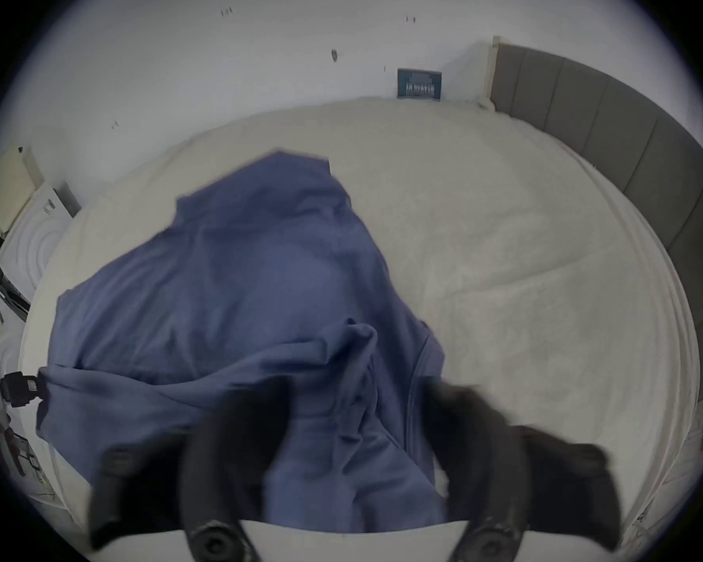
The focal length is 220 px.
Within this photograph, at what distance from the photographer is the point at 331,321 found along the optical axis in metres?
0.15

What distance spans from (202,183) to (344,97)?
0.64 m

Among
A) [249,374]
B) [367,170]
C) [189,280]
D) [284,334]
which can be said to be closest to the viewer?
[249,374]

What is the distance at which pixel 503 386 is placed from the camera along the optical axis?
0.12 m

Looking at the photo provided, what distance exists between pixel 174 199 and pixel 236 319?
1.010ft

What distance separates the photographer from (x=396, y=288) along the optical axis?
0.17 metres

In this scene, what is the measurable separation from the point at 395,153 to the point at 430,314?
25.6 cm

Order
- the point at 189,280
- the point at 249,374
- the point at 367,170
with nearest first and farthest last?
the point at 249,374 → the point at 189,280 → the point at 367,170

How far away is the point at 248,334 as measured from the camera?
0.15m

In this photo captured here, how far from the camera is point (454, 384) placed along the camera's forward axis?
0.428 ft

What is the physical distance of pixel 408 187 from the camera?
0.24 m

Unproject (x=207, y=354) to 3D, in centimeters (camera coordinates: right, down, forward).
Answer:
(-11.0, 5.6, 14.2)

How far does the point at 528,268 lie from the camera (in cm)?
16.9

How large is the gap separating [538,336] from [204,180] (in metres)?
0.50

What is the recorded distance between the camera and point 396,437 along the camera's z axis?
0.11m

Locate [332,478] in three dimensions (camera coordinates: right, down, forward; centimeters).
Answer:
(-1.1, 11.0, 9.3)

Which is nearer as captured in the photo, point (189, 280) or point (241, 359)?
point (241, 359)

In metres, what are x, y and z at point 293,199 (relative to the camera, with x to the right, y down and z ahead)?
(-0.058, -0.081, 0.209)

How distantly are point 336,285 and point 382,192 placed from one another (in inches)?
5.36

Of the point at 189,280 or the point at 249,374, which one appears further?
the point at 189,280

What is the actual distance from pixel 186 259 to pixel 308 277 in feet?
0.47

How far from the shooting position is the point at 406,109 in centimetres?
47.4

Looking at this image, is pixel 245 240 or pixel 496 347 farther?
pixel 245 240
